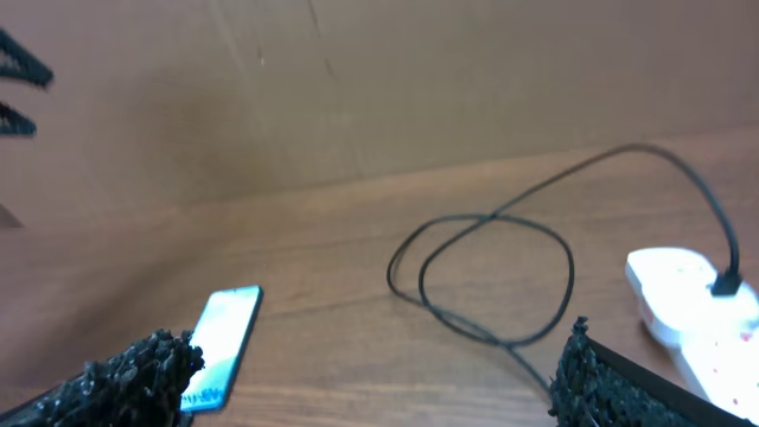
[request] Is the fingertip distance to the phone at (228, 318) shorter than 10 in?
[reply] no
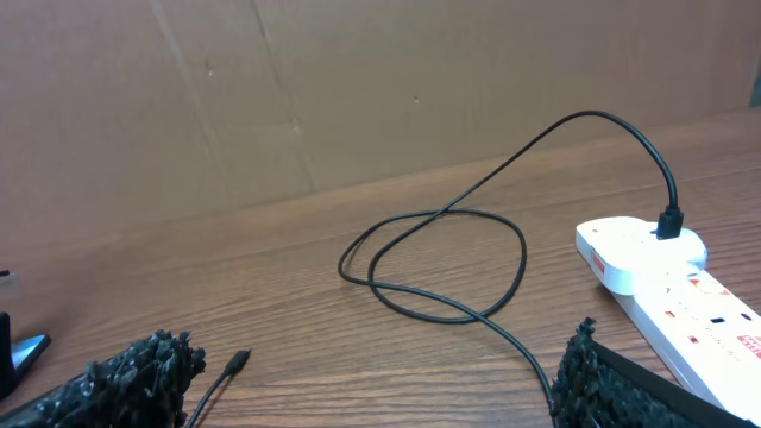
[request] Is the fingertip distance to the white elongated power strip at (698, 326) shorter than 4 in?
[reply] no
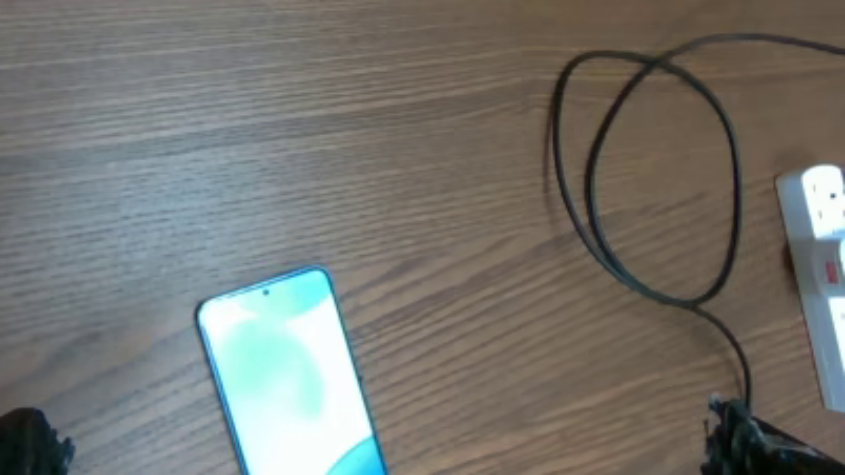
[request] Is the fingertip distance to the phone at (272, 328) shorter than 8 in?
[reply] no
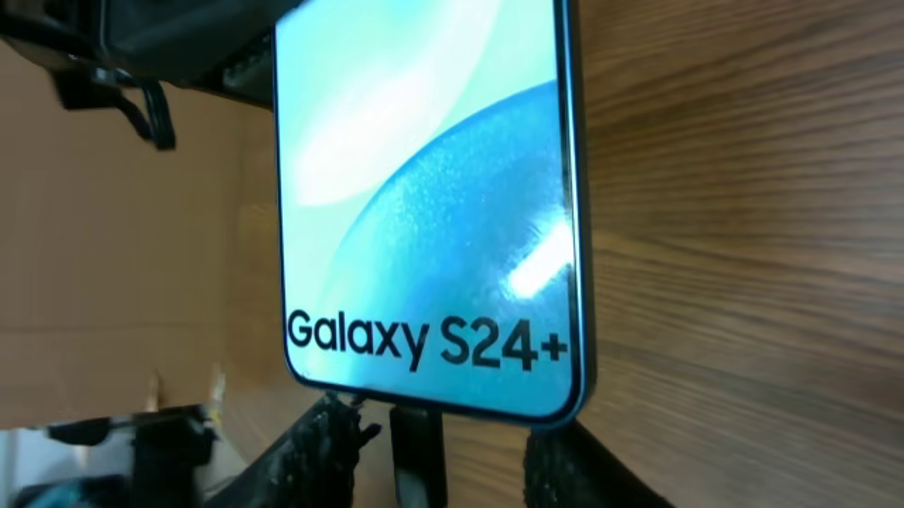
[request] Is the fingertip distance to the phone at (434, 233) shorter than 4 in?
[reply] yes
